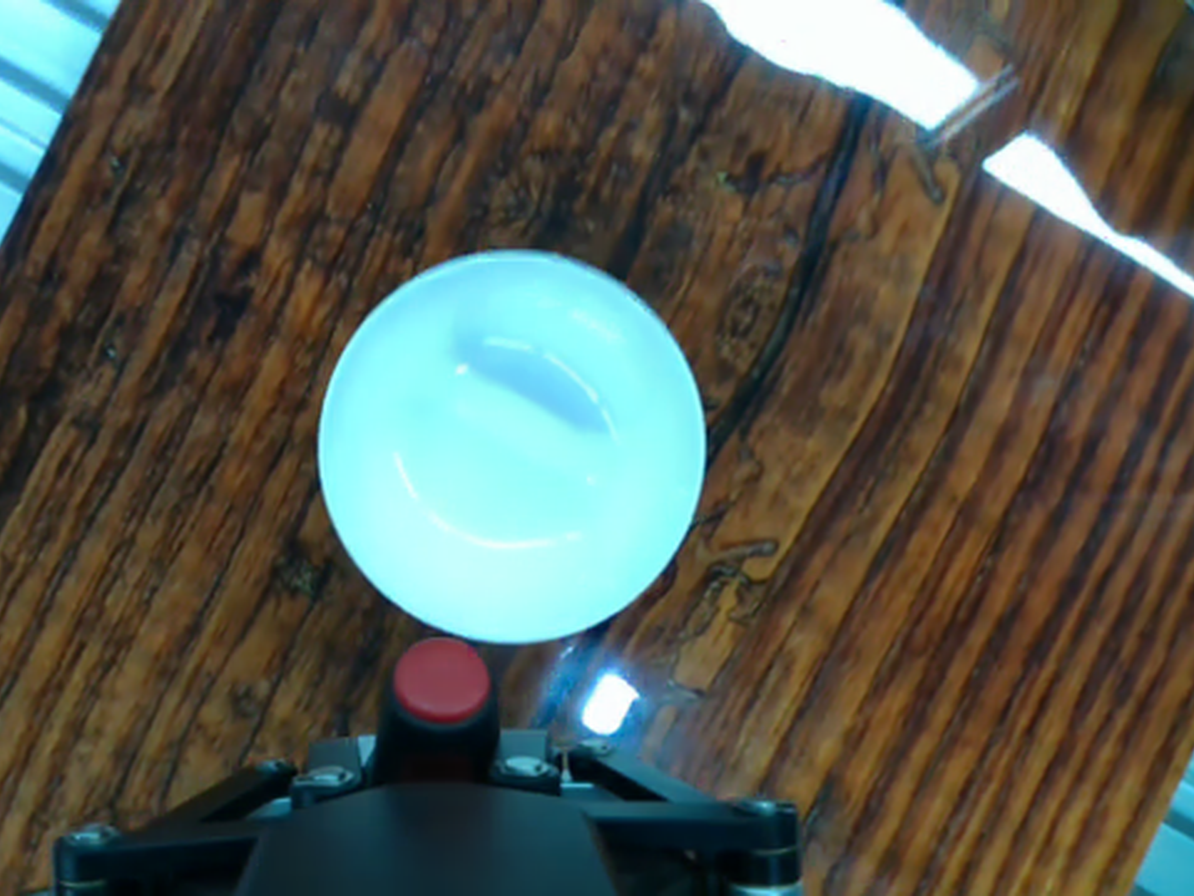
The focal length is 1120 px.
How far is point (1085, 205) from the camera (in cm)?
53.7
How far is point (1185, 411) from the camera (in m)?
0.54
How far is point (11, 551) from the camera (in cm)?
50.8
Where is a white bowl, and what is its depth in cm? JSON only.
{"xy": [513, 411], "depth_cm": 51.0}
